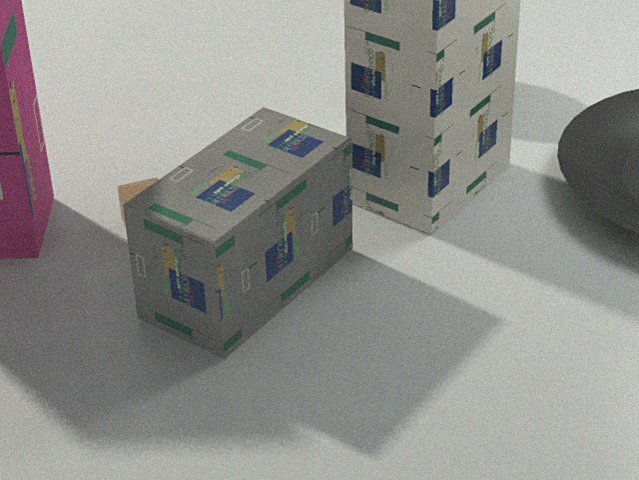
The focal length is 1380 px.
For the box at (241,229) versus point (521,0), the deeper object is point (521,0).
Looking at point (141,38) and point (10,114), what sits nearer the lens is point (10,114).
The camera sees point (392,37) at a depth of 0.764 meters.
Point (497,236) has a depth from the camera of 0.820 meters.
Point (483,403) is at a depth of 0.702 meters.
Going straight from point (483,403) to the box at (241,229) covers 0.152 meters.
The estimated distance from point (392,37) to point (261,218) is 0.132 meters.
